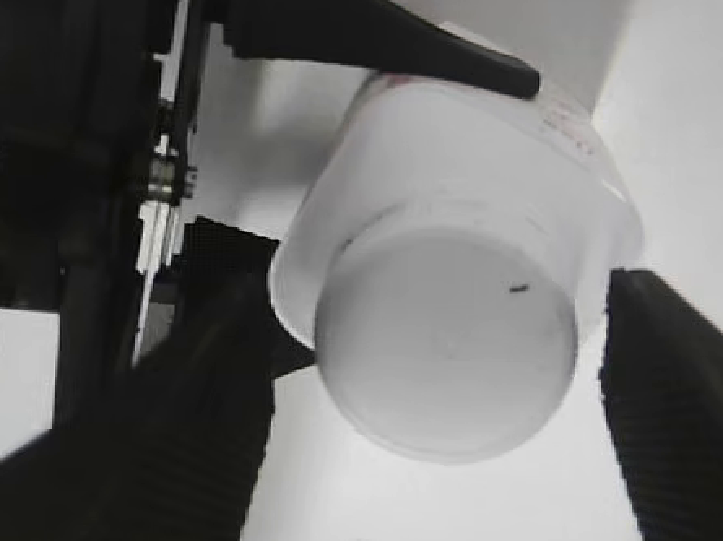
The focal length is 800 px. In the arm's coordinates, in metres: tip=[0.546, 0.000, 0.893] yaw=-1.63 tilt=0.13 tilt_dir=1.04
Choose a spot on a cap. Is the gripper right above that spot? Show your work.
Cap: pixel (447, 346)
Spot straight below the gripper: (439, 332)
Gap right in the image: about 0.002 m
Gap up in the image: about 0.004 m
Image right, in the arm's axes = (cos(yaw), sin(yaw)) = (cos(-1.63), sin(-1.63)) = (-0.059, -0.998)
Image up, in the arm's axes = (-sin(yaw), cos(yaw)) = (0.998, -0.059)
Move = gap right * image right + gap up * image up = 0.002 * (-0.059, -0.998) + 0.004 * (0.998, -0.059) = (0.004, -0.002) m
Goal = tip + move = (0.546, 0.000) + (0.004, -0.002) = (0.550, -0.002) m
Distance to move = sqrt(0.004^2 + (-0.002)^2) = 0.004 m
Lined up (within 0.02 m)? 0.004 < 0.02, so yes
